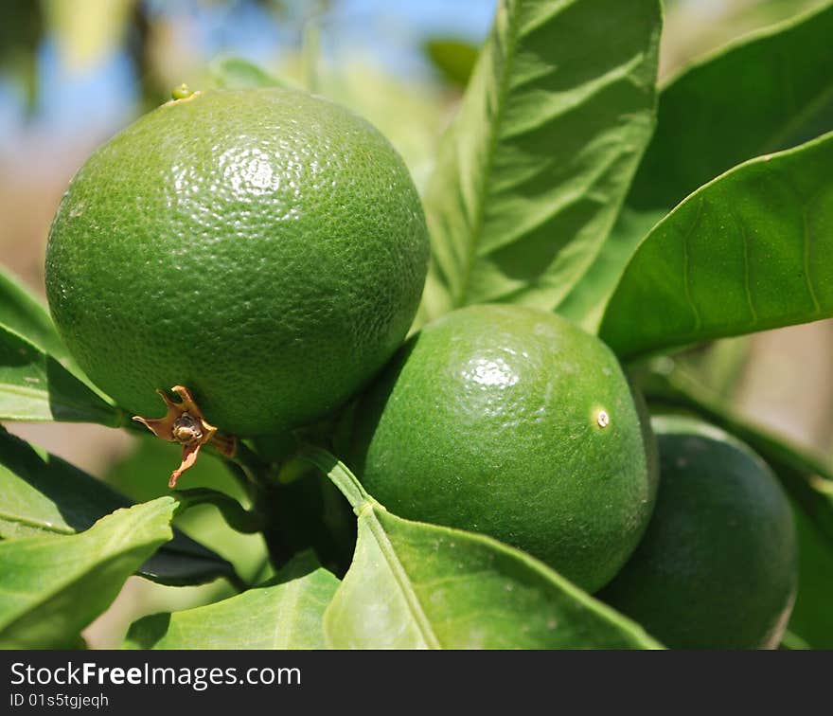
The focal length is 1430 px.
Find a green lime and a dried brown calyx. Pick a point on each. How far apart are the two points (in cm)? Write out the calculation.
Green lime: at (239, 259), depth ≈ 19.6 cm
Dried brown calyx: at (186, 430), depth ≈ 20.6 cm
Gap across the image ≈ 2.6 cm
Depth gap = 20.6 − 19.6 = 1.0 cm
Total distance = √(gap across the image² + depth gap²) = √(2.6² + 1.0²) = 2.8 cm
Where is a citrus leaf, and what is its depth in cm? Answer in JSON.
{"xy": [456, 591], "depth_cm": 18.8}
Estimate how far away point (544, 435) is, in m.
0.204
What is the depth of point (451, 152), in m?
0.258
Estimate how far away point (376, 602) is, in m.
0.192
